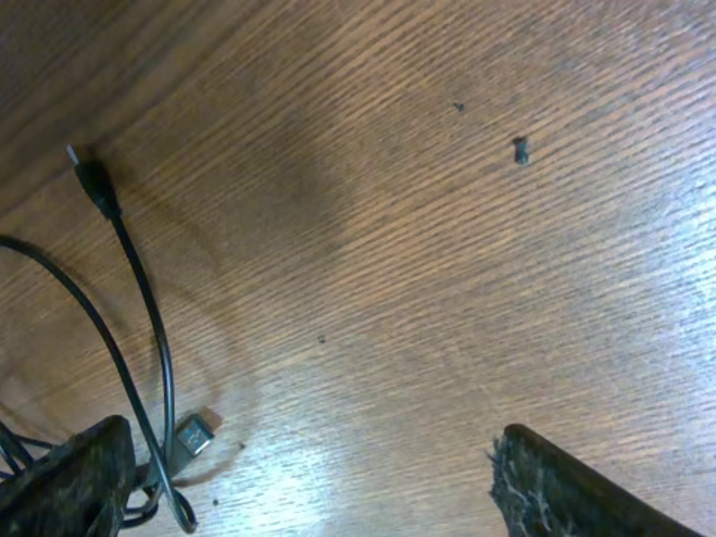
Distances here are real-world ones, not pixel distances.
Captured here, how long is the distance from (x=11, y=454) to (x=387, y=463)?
0.207 meters

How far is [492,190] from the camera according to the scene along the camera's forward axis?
146 mm

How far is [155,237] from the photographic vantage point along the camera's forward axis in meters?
0.178

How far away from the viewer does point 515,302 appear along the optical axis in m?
0.158

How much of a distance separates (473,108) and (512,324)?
6.9cm

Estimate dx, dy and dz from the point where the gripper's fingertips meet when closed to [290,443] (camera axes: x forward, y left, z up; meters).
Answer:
(0.107, 0.021, -0.039)

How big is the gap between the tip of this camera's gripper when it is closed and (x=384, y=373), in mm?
86

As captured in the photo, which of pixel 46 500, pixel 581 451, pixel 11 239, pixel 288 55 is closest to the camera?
pixel 46 500

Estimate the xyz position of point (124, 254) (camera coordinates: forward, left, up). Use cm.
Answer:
(18.4, 9.2, 0.6)

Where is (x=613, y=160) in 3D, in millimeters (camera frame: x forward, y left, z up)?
(136, -69, 29)

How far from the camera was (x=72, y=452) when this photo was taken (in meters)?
0.072

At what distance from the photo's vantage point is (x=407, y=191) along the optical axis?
0.151 meters

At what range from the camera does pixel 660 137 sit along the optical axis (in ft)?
0.434

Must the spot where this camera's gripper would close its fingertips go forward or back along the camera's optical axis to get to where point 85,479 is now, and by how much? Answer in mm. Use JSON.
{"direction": "back", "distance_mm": 22}

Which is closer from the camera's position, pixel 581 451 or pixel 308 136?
pixel 308 136

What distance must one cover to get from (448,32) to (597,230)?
0.230 ft

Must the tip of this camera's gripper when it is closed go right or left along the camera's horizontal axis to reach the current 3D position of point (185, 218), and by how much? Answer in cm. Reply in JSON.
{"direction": "left", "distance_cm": 5.5}

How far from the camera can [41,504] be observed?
0.060 metres

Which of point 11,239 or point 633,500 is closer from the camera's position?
point 633,500

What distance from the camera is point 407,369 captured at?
17.5 cm

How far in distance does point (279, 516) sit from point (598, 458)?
13.7cm

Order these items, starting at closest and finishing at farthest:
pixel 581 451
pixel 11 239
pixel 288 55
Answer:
pixel 288 55 < pixel 581 451 < pixel 11 239

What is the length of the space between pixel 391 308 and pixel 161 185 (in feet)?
0.304

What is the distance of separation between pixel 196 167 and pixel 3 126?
0.083 m

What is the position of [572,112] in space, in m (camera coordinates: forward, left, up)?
(0.134, -0.057, 0.042)

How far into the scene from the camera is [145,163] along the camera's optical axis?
0.167 meters

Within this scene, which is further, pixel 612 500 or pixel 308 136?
pixel 308 136
